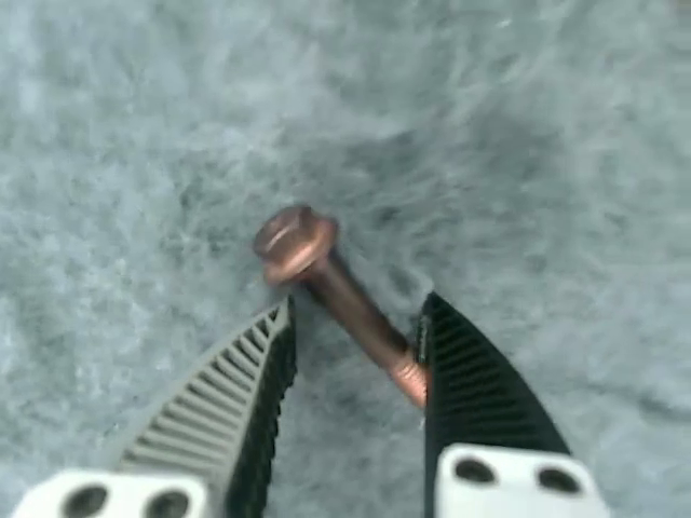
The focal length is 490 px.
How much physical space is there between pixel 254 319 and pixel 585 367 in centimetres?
8.7

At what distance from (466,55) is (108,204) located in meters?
0.083

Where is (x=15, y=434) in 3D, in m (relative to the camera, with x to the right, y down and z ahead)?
(-0.080, 0.041, 0.118)

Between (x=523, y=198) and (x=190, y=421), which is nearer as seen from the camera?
(x=190, y=421)

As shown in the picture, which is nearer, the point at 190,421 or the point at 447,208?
the point at 190,421

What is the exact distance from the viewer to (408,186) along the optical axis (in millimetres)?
112

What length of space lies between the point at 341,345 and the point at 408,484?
0.148 ft

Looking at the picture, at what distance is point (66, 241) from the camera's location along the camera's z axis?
0.106 metres

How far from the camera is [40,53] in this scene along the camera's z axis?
0.096 metres

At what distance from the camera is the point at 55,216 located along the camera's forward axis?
10.5cm

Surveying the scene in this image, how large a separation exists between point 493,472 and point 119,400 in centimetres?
8.9

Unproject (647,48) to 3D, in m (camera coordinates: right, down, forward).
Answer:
(0.066, -0.047, 0.106)

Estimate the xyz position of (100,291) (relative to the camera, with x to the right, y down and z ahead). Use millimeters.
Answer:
(-55, 7, 110)

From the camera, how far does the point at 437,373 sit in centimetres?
9.8

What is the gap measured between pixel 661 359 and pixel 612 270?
29 mm

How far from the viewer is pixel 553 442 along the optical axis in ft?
0.263

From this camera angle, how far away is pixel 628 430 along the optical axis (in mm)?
133

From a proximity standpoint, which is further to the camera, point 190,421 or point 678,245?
point 678,245

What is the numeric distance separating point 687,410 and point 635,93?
0.086 m

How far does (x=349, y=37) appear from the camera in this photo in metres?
0.101

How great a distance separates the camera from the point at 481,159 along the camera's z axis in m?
0.112
